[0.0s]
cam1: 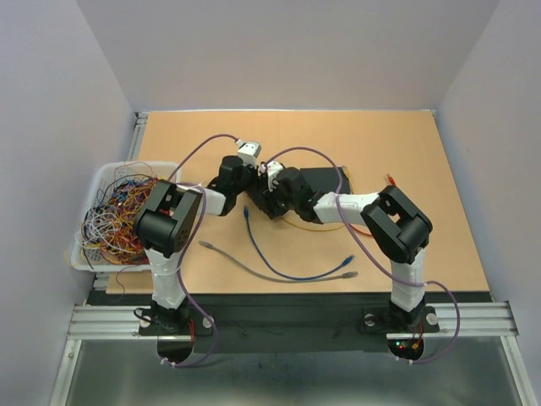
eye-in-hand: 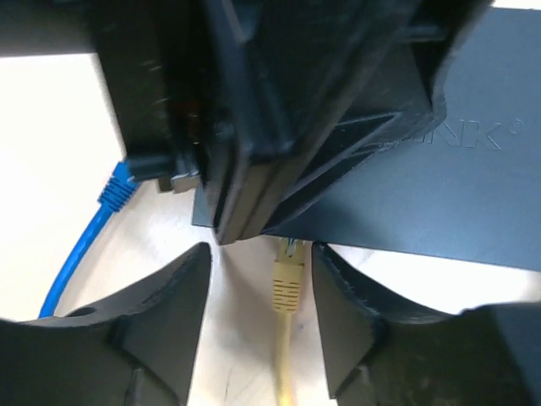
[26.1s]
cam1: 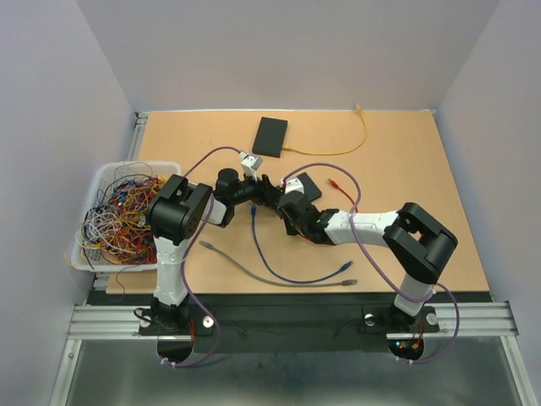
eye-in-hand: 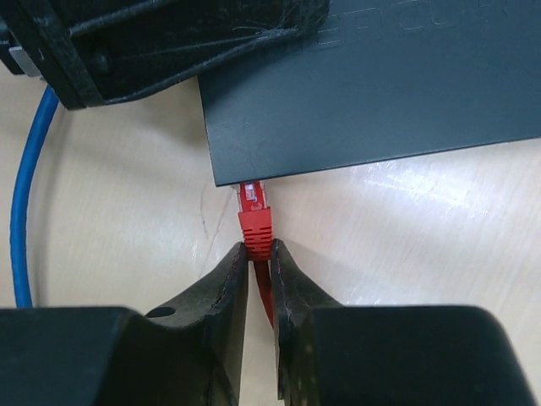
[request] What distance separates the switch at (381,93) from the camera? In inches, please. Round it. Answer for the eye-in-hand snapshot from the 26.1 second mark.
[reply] The switch at (381,93) appears at a camera distance of 5 inches.
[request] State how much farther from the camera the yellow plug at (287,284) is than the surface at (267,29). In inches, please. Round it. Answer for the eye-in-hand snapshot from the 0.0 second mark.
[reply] The yellow plug at (287,284) is farther from the camera than the surface at (267,29) by 4 inches.
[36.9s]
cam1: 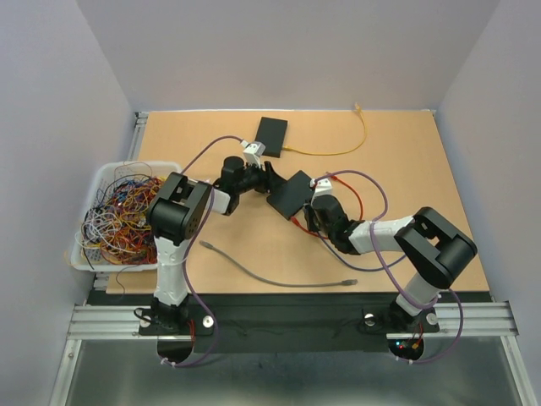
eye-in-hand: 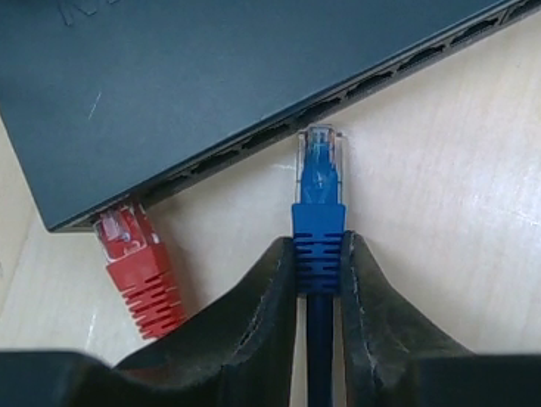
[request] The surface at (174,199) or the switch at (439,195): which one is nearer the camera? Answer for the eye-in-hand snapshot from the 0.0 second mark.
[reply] Depth-wise, of the surface at (174,199) and the switch at (439,195), the nearer is the switch at (439,195).
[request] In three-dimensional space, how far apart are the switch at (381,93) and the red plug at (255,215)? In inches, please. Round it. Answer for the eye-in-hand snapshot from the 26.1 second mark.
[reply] Measured in 3D, the distance from the switch at (381,93) to the red plug at (255,215) is 3 inches.
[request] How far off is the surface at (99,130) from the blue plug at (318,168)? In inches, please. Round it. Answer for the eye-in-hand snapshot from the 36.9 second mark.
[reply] The surface at (99,130) lies at a distance from the blue plug at (318,168) of about 2 inches.
